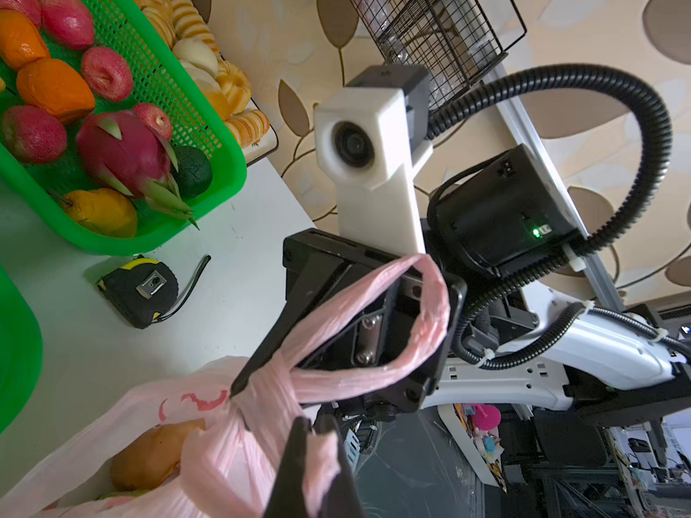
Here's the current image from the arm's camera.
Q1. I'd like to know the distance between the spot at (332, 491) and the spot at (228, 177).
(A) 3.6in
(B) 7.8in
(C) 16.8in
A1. (C) 16.8in

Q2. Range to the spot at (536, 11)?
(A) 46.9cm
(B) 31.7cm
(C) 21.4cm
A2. (A) 46.9cm

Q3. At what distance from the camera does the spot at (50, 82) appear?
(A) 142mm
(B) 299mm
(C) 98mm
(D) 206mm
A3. (B) 299mm

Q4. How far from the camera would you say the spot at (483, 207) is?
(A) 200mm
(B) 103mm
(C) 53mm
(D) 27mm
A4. (A) 200mm

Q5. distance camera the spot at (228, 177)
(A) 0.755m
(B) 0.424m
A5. (B) 0.424m

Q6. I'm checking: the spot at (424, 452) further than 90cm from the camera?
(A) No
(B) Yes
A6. (A) No

